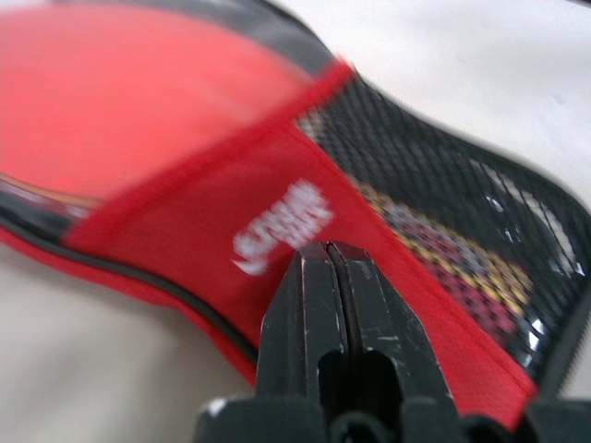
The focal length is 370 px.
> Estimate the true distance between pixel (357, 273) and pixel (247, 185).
~1.9 inches
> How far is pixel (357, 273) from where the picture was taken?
Roughly 2.9 inches.
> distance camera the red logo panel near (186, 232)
That's 3.9 inches.
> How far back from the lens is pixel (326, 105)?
The depth is 5.6 inches.
